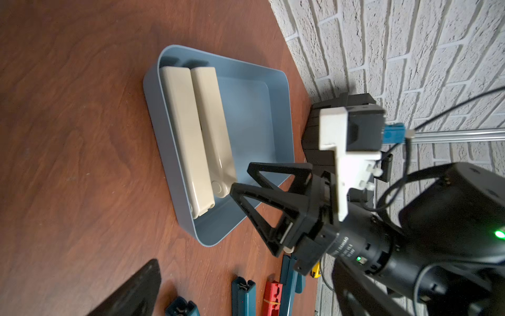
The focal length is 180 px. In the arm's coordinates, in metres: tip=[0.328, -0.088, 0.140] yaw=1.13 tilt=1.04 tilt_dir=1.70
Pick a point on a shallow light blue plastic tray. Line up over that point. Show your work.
Shallow light blue plastic tray: pixel (253, 86)
Going straight down, the gripper lands at: (137, 219)
Gap right in the picture ≈ 0.189 m
Gap up in the picture ≈ 0.184 m
Picture right, in the arm's axes = (cos(yaw), sin(yaw)) = (cos(1.13), sin(1.13)) = (0.427, 0.904)
Picture up, in the arm's axes = (-sin(yaw), cos(yaw)) = (-0.904, 0.427)
Move = gap right × picture right + gap up × picture up = 0.189 × (0.427, 0.904) + 0.184 × (-0.904, 0.427) = (-0.086, 0.249) m
Goal = tip + move = (0.328, -0.088) + (-0.086, 0.249) = (0.242, 0.161) m
Length of the move = √((-0.086)² + 0.249²) = 0.263 m
Already lined up (within 0.02 m)? 0.263 ≥ 0.02, so no
